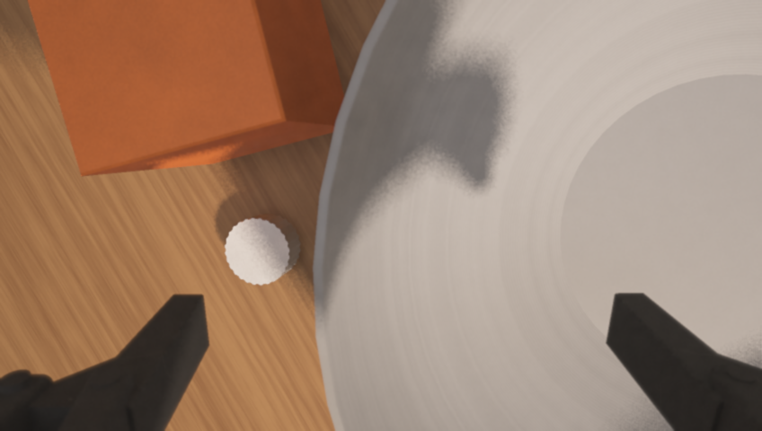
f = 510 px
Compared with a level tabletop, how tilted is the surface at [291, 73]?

90 deg

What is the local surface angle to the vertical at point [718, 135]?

90 deg

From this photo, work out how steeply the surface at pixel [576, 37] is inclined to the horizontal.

38 deg

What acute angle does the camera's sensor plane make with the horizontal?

13 deg

